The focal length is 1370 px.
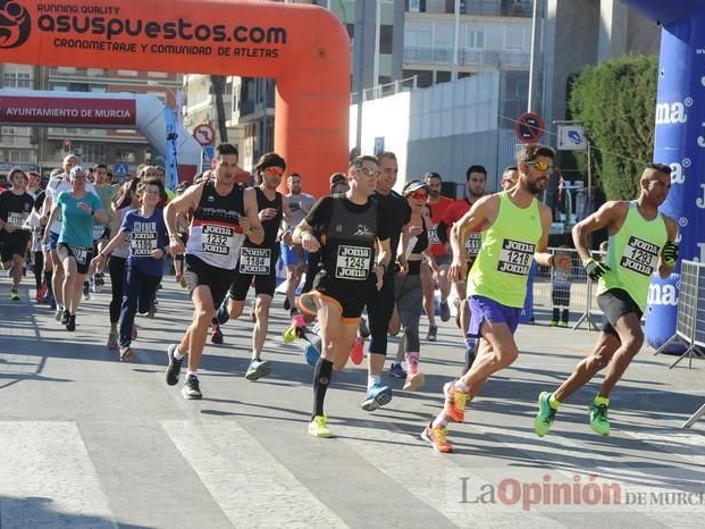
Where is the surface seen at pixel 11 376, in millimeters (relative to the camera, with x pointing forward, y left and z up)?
(11438, 2840, -933)

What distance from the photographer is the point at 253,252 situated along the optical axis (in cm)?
1227

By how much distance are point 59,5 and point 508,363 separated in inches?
620

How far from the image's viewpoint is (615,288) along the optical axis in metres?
9.66

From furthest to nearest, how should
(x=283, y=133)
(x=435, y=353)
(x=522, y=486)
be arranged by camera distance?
1. (x=283, y=133)
2. (x=435, y=353)
3. (x=522, y=486)

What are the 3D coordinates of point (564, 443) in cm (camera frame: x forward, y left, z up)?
(913, -141, -119)

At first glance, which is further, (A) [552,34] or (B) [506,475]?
(A) [552,34]

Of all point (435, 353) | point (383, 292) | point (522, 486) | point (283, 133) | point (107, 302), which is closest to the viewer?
point (522, 486)

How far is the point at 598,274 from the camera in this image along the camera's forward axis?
375 inches

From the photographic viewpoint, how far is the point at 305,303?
9.62 meters

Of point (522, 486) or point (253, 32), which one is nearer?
point (522, 486)

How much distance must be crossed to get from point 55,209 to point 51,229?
0.70m

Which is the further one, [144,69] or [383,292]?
[144,69]

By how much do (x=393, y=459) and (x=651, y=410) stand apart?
3.51 meters

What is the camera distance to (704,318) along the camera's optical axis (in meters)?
13.4

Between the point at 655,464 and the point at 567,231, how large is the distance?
25.4m

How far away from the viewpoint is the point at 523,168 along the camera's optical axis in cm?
897

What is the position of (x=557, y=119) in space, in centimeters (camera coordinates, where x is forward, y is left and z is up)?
(3791, -567, 399)

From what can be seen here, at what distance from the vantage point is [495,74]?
38460 millimetres

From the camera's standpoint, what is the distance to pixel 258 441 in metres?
8.68

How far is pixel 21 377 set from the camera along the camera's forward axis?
11.4 meters

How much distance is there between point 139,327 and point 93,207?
1.70 m

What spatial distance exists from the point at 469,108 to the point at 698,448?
31863 mm
